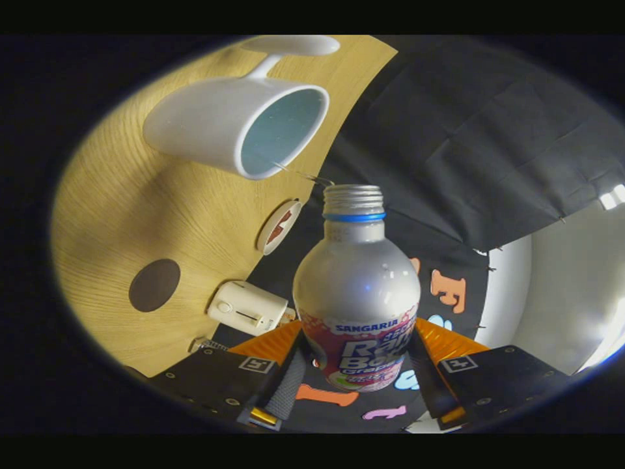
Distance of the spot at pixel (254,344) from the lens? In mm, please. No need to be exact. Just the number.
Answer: 102
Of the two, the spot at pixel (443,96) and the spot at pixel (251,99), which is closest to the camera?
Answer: spot at pixel (251,99)
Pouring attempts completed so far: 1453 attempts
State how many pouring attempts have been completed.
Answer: 1453 attempts have been completed so far.
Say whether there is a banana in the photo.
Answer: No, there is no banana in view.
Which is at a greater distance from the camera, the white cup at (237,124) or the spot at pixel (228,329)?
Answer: spot at pixel (228,329)
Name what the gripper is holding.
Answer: a silver Sangaria drink bottle
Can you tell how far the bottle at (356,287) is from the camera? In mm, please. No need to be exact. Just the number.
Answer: 82
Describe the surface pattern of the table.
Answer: light wood grain
